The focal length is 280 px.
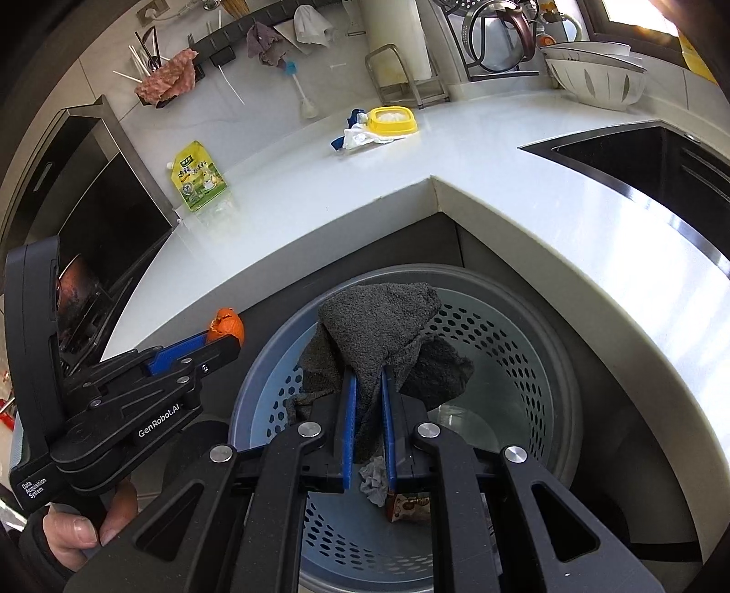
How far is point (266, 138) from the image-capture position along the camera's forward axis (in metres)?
0.61

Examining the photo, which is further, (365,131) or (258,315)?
(365,131)

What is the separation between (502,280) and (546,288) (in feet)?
0.26

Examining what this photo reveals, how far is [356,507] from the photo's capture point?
0.28 meters

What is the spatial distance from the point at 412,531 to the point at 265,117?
2.935 ft

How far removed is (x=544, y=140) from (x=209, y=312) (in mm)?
371

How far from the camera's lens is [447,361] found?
0.499ft

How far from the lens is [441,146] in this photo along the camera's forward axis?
0.26 m

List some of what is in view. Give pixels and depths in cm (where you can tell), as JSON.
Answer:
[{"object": "sink", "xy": [639, 160]}, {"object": "dark grey cloth", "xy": [383, 319], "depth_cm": 12.7}, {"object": "wrapper", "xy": [410, 506], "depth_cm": 29.5}]

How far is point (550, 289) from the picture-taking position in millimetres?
130

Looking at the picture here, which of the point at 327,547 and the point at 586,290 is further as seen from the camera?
the point at 327,547

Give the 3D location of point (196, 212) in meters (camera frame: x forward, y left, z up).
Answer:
(0.606, 0.448, 0.258)

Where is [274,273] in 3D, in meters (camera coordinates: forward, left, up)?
(0.232, 0.080, 0.032)

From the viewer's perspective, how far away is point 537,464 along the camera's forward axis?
0.190 feet

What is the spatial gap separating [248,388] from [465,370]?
18.3cm

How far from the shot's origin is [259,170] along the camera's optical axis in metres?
0.58

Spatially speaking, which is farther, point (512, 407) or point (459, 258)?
point (459, 258)

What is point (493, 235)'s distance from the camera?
0.17 metres
